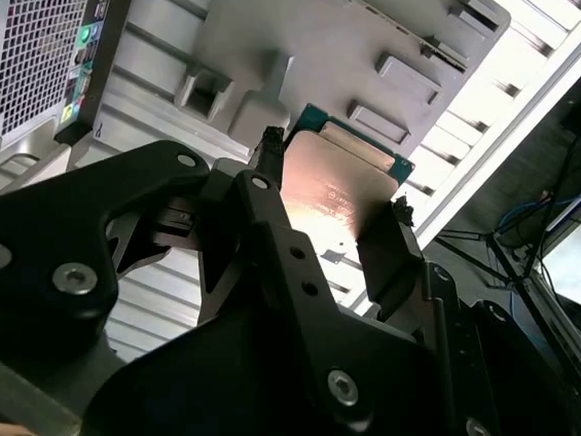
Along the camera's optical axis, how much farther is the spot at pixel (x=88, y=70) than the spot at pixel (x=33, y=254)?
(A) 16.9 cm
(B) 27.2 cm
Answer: (B)
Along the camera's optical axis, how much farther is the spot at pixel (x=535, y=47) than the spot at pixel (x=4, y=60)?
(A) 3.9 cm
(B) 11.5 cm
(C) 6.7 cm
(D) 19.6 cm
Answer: (B)
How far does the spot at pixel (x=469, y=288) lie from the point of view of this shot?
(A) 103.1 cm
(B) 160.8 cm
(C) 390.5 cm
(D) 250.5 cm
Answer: (B)
